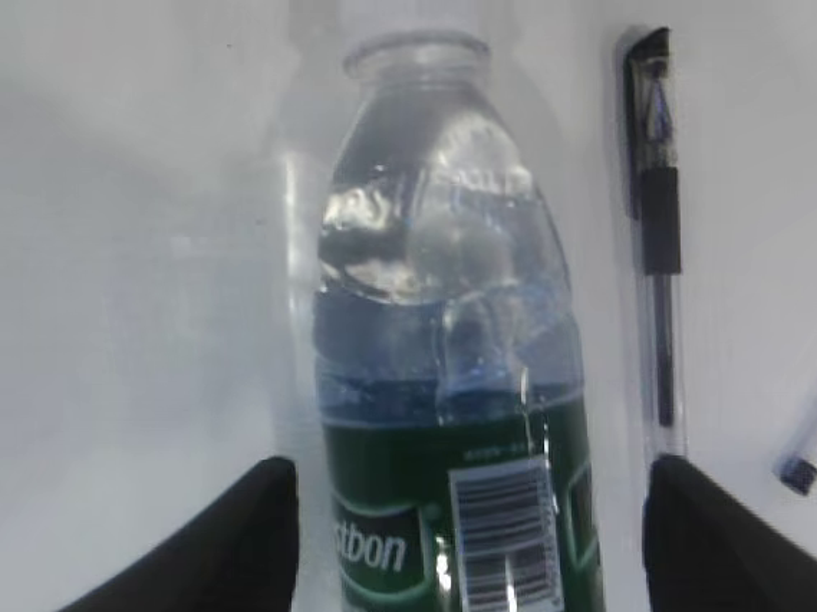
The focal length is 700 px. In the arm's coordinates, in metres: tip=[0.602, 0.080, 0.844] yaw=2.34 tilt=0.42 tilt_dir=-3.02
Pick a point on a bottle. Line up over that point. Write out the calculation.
Bottle: pixel (448, 341)
Spot straight below the gripper: (453, 487)
Gap right in the image ≈ 0.000 m
Gap up in the image ≈ 0.027 m
Image right, in the arm's axes = (cos(yaw), sin(yaw)) = (cos(2.34), sin(2.34)) = (-0.696, 0.718)
Image up, in the arm's axes = (-sin(yaw), cos(yaw)) = (-0.718, -0.696)
Move = gap right × image right + gap up × image up = 0.000 × (-0.696, 0.718) + 0.027 × (-0.718, -0.696) = (-0.019, -0.019) m
New position = tip + move = (0.602, 0.080) + (-0.019, -0.019) = (0.583, 0.061) m
Distance to move = √((-0.019)² + (-0.019)²) = 0.027 m
Already lined up (within 0.02 m)? 0.027 ≥ 0.02, so no
